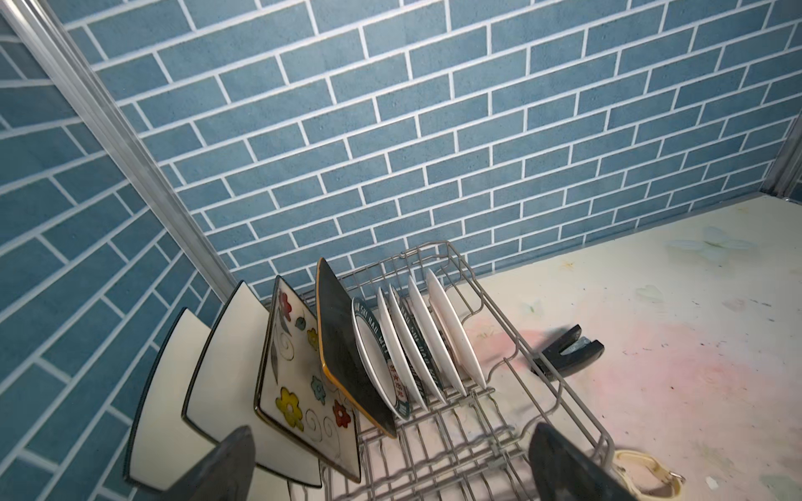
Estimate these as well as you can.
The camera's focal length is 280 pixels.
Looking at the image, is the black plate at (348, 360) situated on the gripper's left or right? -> left
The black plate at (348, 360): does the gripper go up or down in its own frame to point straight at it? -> down
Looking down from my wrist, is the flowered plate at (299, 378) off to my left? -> yes
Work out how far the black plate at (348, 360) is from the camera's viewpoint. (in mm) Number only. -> 350
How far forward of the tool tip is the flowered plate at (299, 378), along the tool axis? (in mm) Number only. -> 195
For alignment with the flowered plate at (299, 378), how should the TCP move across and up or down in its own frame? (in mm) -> 117 to the left and 187 down
